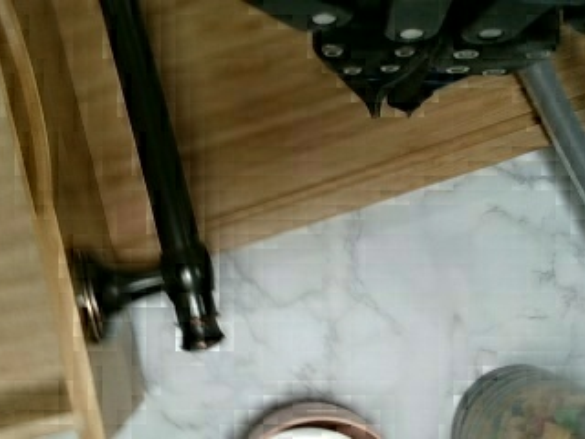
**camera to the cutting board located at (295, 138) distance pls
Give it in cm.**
about 36.8 cm

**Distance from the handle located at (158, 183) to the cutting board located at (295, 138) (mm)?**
about 104 mm

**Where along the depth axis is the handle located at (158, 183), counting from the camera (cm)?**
about 30.5 cm

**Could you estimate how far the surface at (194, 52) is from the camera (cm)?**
about 36.9 cm

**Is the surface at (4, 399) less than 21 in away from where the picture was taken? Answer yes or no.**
yes

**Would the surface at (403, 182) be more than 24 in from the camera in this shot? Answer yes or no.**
no

